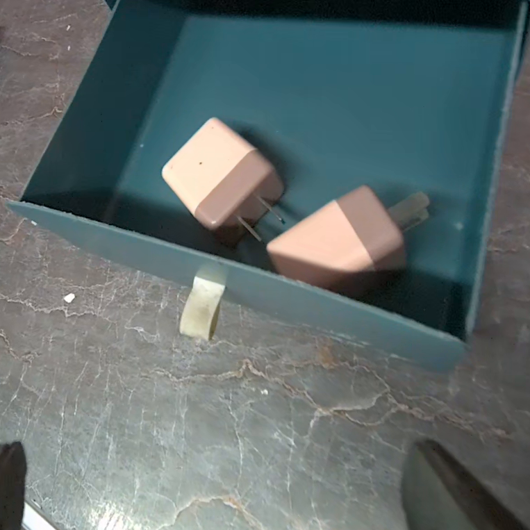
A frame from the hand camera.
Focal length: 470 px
<question>To bring the bottom drawer located at (365, 85) over to the pinkish beige plug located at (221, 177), does the robot need to move it down or up in the image?</question>
<answer>Down</answer>
<question>In terms of width, is the pinkish beige plug smaller than 2 centimetres?</question>
<answer>No</answer>
<question>If the bottom drawer located at (365, 85) were picked up and set down at the pinkish beige plug, which way would it have moved across the image: left or right?</question>
<answer>Left</answer>
